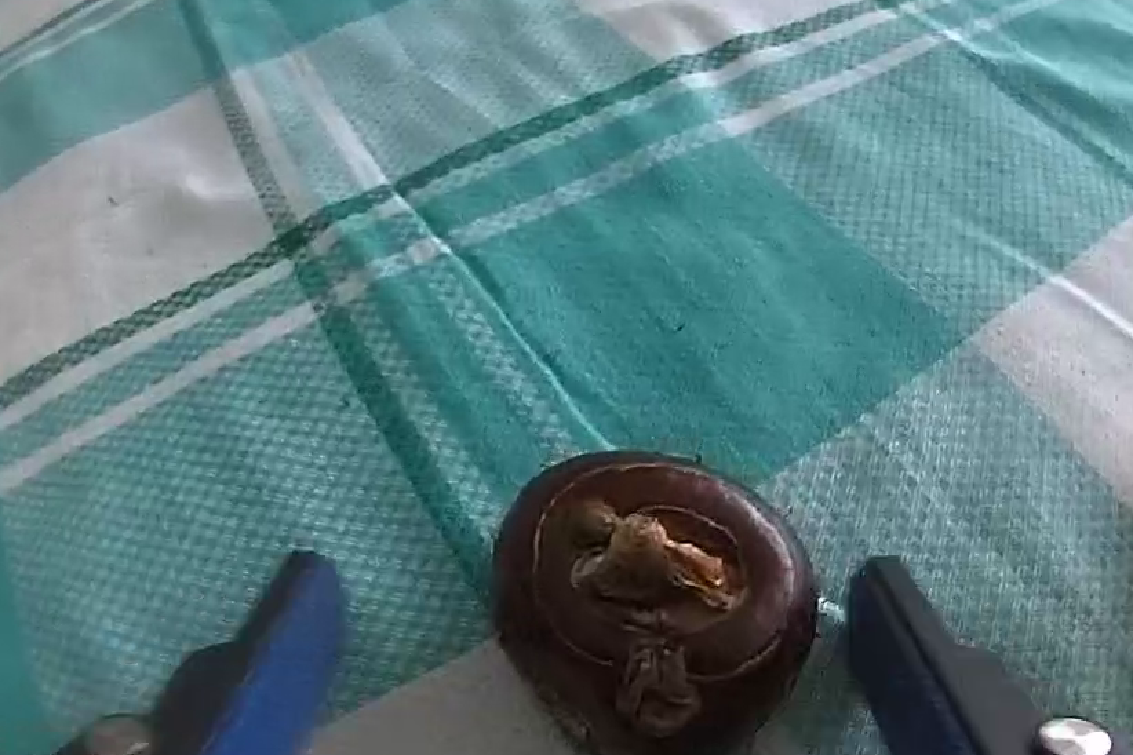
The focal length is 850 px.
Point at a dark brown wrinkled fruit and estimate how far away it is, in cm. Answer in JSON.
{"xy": [651, 590], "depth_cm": 10.3}
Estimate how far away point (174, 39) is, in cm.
23.2
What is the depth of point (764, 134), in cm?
18.7
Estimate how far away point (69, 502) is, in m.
0.137
